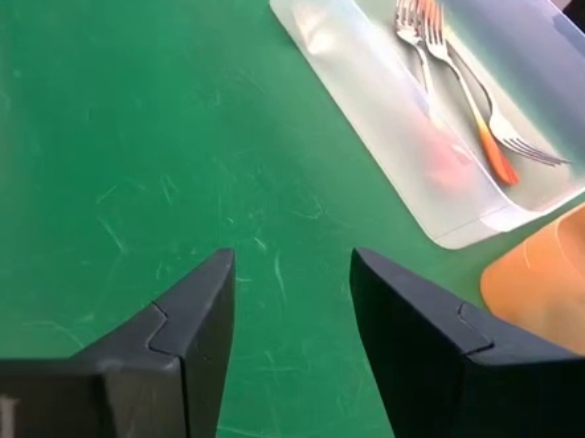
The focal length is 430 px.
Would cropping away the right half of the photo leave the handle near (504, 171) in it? no
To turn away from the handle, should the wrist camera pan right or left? left
